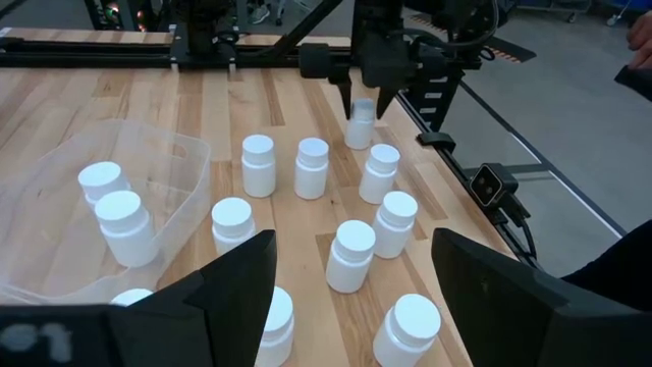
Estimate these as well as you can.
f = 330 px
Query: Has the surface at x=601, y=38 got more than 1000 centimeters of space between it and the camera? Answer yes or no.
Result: no
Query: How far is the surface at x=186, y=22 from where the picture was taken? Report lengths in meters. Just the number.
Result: 0.609
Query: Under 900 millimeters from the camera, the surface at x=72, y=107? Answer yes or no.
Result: yes
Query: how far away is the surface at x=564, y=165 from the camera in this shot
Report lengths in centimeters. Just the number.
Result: 210.1
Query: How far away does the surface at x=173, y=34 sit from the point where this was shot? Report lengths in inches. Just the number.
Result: 28.0
